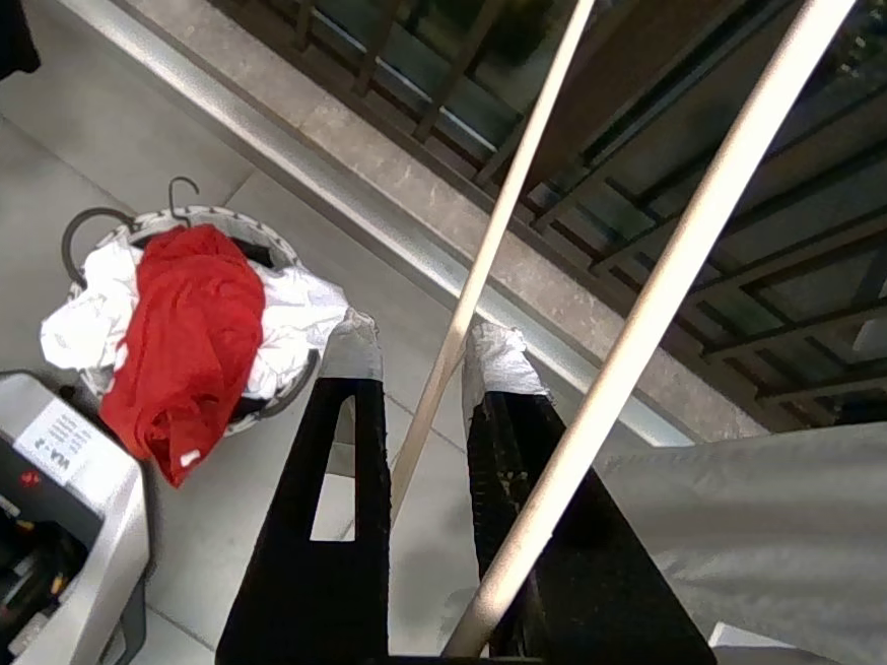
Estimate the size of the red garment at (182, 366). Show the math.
Real size ≈ 38.2 cm
Opposite edges: (158, 462), (218, 231)
Size in pixels = √((218 - 158)² + (462 - 231)²) = 239 px
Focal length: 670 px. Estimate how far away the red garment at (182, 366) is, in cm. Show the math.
Distance from the camera = focal length × real size / size in pixels = 670 × 38.2 / 239 = 107.1 cm
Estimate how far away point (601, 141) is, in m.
0.970
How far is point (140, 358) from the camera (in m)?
1.009
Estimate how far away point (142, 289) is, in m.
1.001
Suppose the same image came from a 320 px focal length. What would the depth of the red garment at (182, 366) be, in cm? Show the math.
Distance from the camera = focal length × real size / size in pixels = 320 × 38.2 / 239 = 51.1 cm
